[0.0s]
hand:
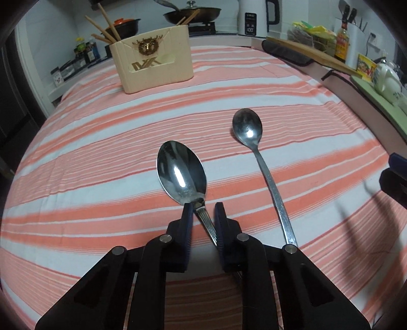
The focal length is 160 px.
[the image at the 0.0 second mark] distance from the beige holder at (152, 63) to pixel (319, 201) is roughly 341mm
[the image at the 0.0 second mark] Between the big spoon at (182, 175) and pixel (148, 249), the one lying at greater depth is the big spoon at (182, 175).
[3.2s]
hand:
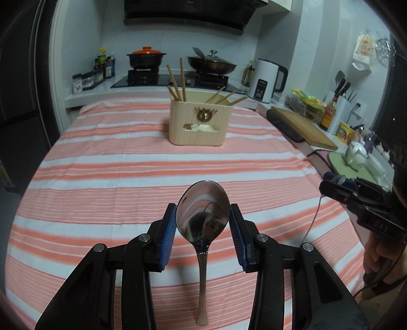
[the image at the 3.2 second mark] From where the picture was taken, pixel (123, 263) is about 60mm away.
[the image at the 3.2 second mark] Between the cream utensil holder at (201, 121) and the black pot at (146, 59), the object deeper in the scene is the black pot.
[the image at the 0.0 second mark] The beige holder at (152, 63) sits 248mm from the camera.
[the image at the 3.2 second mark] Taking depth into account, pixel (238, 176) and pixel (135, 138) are 300mm apart.
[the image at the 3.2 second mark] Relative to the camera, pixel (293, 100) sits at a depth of 771mm.
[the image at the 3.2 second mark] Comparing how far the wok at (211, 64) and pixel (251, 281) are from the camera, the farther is the wok at (211, 64).
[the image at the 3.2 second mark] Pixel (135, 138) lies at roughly 414mm from the camera.
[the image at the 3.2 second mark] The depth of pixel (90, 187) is 264mm.
